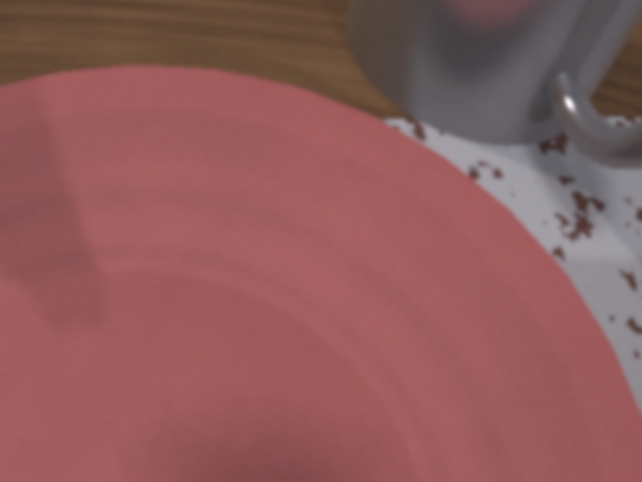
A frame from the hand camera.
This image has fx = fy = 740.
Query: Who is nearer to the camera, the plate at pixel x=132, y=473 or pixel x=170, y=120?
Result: plate at pixel x=132, y=473
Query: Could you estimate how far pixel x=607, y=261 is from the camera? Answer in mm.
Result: 183
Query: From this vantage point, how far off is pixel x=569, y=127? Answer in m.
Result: 0.169
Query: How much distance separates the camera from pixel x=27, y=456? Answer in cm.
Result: 13.3
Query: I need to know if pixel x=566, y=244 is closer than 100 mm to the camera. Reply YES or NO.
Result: NO
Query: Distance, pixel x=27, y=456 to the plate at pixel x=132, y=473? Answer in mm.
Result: 22
